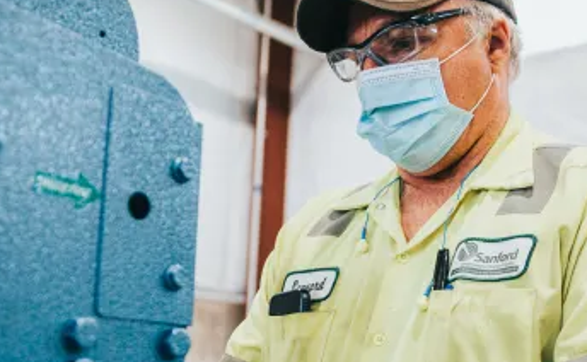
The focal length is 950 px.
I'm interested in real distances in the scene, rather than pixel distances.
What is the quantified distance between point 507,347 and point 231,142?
197 inches

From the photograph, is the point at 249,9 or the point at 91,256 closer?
the point at 91,256

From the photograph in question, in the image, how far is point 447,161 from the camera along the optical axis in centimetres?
147

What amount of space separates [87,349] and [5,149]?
0.54ft

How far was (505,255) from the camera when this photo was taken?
115cm

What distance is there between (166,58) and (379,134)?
4.32 metres

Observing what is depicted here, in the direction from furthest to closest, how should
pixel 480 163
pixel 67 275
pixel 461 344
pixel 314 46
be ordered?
pixel 314 46 > pixel 480 163 > pixel 461 344 > pixel 67 275

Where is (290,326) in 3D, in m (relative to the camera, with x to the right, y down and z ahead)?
(0.00, 0.21, 1.38)

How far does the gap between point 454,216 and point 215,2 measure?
4.38m

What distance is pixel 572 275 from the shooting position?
1103mm

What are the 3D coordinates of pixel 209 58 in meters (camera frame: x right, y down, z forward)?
(-0.51, -0.75, 5.95)

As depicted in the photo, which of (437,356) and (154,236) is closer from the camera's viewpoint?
(154,236)

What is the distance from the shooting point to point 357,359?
127 centimetres

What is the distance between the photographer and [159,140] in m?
0.84

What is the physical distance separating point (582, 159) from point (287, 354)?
1.64ft

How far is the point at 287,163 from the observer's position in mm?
6414

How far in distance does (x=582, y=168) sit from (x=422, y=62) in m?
0.36

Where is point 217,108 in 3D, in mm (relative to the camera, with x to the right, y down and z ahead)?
(-458, -446, 5988)

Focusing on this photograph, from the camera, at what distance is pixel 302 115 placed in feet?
20.9

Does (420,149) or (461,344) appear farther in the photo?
(420,149)

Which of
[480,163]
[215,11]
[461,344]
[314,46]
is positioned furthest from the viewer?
[215,11]

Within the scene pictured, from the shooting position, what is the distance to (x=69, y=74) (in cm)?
79

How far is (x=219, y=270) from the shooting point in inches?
230
